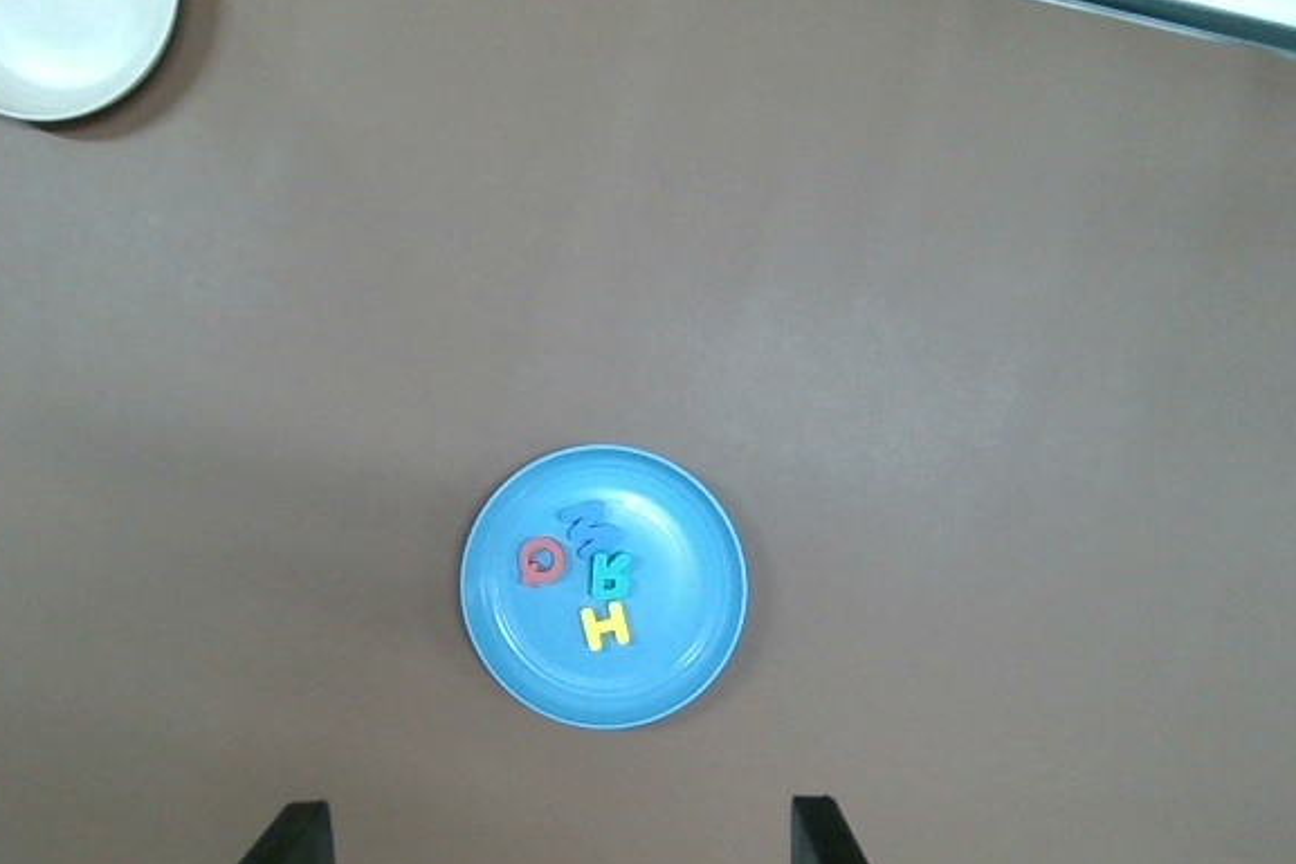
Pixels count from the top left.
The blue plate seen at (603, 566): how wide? 19.8 cm
